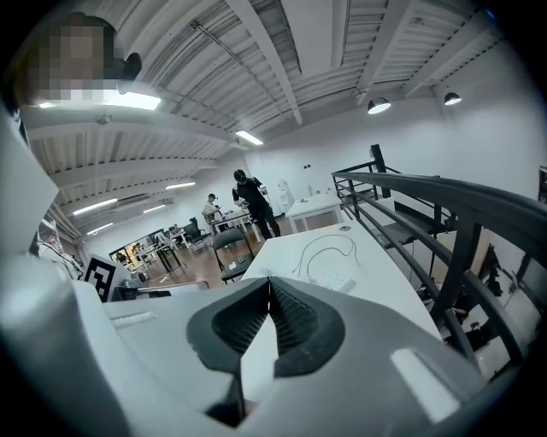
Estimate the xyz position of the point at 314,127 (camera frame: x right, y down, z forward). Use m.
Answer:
(1.225, -2.549, 3.208)

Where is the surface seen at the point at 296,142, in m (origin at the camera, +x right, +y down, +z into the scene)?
(0.733, -2.211, 3.533)

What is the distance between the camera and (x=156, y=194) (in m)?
4.358

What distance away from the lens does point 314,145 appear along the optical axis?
3.380 meters

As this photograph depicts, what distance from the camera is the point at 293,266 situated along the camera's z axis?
0.517m

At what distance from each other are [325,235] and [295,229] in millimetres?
716

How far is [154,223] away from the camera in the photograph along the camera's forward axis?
4447mm

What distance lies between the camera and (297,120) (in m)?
3.019

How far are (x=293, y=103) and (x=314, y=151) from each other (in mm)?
1563

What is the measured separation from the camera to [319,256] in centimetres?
51.9

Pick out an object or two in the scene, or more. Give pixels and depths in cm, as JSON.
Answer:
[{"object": "strip", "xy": [332, 279], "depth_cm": 34.3}]

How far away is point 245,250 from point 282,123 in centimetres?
378.5

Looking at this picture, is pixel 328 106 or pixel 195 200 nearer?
pixel 328 106

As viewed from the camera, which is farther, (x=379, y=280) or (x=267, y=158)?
(x=267, y=158)

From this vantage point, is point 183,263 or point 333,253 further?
point 183,263

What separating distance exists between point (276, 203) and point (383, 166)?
10.219 ft

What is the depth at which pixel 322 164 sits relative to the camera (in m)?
3.476

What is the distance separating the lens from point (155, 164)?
246.8 cm
